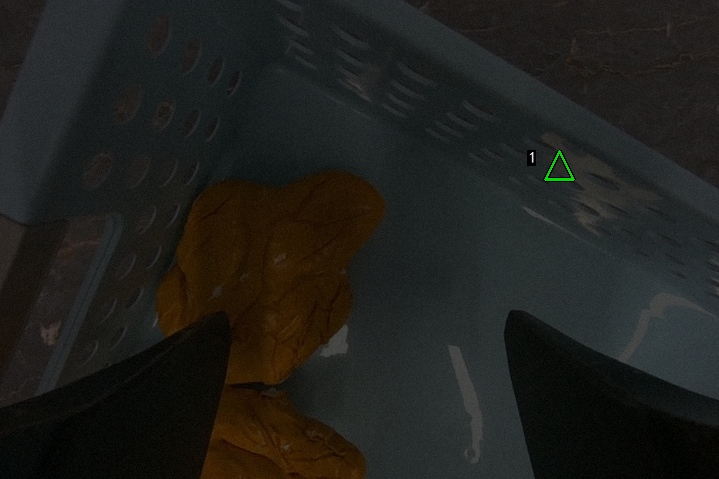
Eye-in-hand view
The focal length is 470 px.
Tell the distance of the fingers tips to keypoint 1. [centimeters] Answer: ~7.3 cm
